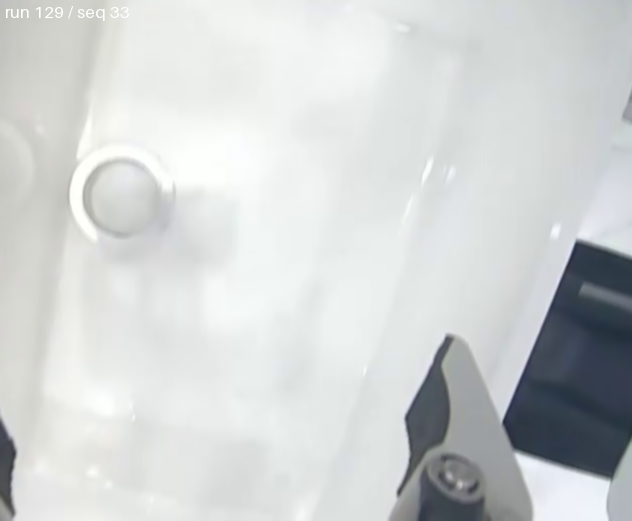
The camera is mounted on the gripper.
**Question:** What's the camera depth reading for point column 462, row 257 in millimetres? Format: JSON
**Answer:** {"value_mm": 276}

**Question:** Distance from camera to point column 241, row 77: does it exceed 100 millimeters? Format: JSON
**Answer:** {"value": true}

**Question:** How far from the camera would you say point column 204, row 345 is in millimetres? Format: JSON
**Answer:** {"value_mm": 248}

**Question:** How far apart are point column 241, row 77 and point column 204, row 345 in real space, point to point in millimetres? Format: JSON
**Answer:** {"value_mm": 134}

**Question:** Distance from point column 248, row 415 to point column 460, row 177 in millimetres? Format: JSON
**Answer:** {"value_mm": 164}

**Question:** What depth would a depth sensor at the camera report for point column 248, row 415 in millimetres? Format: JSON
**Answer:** {"value_mm": 260}

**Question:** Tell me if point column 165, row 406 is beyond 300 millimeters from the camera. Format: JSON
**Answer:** {"value": false}

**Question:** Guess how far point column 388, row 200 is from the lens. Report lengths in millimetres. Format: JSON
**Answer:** {"value_mm": 263}

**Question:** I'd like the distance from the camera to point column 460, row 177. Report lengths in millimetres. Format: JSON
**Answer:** {"value_mm": 271}

